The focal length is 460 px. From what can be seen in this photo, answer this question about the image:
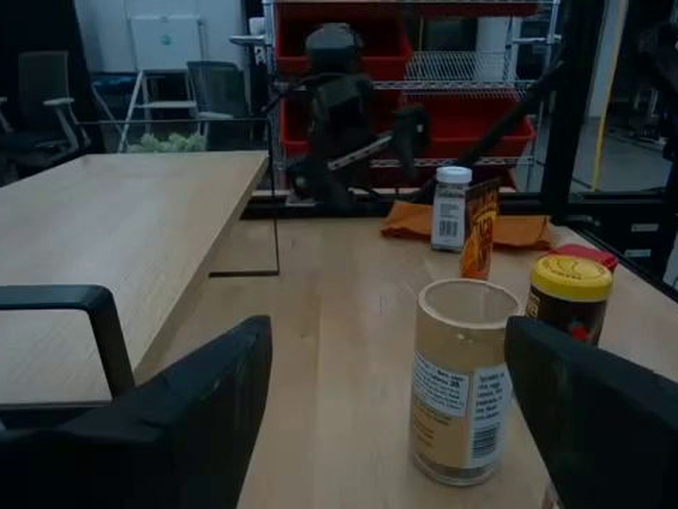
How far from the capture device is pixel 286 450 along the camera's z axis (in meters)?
0.299

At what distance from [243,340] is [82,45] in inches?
169.57

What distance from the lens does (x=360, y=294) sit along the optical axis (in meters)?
0.502

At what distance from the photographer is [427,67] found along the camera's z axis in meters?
2.146

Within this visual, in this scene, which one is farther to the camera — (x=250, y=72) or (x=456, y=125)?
(x=250, y=72)

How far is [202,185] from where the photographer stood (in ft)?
1.196

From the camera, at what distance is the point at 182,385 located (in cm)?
7.0

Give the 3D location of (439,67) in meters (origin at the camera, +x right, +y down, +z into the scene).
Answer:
(0.489, -0.904, 2.200)

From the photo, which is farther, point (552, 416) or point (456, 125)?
point (456, 125)

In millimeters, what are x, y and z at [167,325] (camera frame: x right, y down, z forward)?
(-64, 27, 172)

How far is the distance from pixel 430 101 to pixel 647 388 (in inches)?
86.85

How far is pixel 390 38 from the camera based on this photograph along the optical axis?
2.024 m

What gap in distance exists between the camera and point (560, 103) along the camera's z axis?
692 mm

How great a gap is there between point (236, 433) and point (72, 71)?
423.0 centimetres

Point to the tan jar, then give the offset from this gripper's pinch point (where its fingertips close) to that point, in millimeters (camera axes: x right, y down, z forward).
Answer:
(462, 382), offset (53, 48, 132)

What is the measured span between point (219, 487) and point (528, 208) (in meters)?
0.769

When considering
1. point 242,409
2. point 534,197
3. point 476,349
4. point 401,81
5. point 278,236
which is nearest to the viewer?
point 242,409

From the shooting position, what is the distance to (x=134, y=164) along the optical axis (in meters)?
0.443
